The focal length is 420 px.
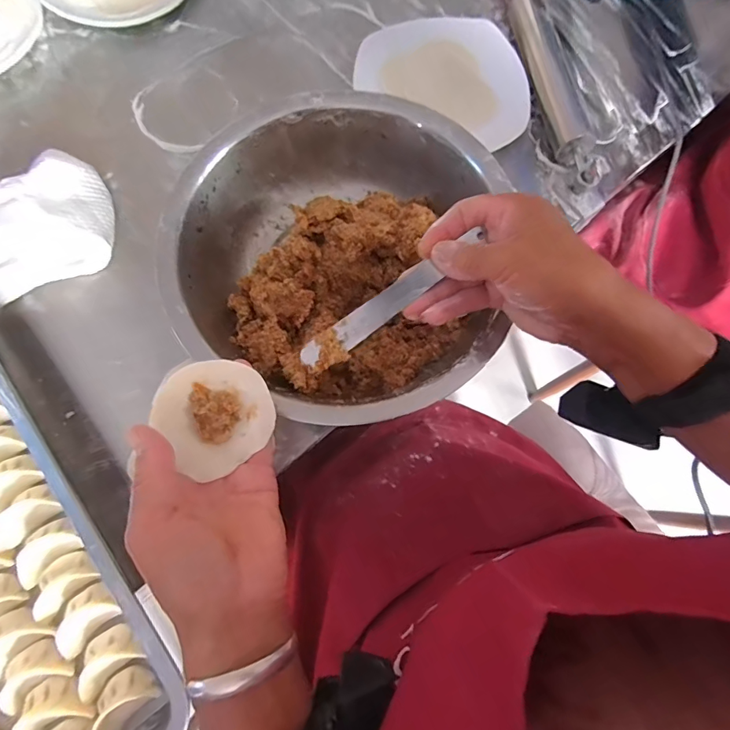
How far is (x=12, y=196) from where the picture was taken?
0.383 metres

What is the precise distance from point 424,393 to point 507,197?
0.459 ft

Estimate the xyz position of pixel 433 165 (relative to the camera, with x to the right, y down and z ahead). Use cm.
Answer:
(6.2, -18.2, 38.6)

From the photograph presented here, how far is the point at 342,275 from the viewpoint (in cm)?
37.8

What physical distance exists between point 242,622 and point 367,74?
505mm

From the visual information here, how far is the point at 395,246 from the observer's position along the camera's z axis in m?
0.349

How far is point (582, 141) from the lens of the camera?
42.7 centimetres

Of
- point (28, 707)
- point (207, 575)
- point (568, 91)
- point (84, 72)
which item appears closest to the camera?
point (207, 575)

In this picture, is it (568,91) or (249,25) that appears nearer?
(568,91)

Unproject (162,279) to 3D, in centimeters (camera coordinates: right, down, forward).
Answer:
(-15.5, -6.6, 32.5)

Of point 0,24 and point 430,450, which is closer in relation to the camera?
point 430,450

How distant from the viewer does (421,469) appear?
0.402 meters

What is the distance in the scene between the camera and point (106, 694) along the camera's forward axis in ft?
1.025

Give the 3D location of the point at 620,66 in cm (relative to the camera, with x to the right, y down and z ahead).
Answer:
(29.5, -34.4, 49.0)

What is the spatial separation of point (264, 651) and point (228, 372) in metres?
0.158

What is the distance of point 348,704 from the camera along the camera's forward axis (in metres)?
0.225

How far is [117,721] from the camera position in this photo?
1.038ft

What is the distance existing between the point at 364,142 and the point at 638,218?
15.25 inches

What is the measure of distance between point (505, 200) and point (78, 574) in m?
0.415

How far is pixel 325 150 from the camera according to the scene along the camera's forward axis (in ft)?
1.323

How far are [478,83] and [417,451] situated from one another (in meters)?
0.392

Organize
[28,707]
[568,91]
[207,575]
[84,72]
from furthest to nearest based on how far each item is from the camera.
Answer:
[84,72] → [568,91] → [28,707] → [207,575]

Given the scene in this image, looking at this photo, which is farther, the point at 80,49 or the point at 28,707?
the point at 80,49
